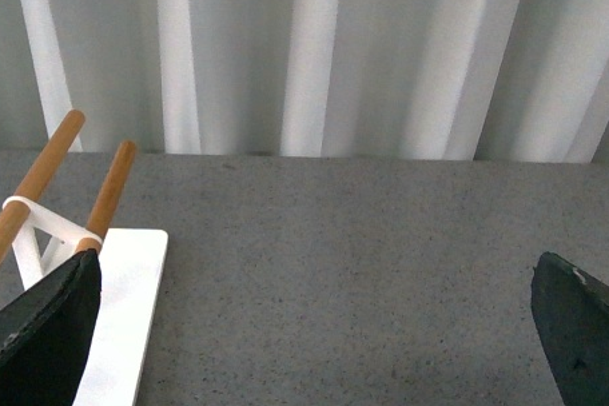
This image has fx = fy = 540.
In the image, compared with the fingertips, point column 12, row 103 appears higher.
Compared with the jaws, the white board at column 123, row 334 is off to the left.
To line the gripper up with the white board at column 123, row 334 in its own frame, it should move 4.6 inches to the left and 9.9 inches down.
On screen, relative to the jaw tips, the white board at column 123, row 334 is lower.
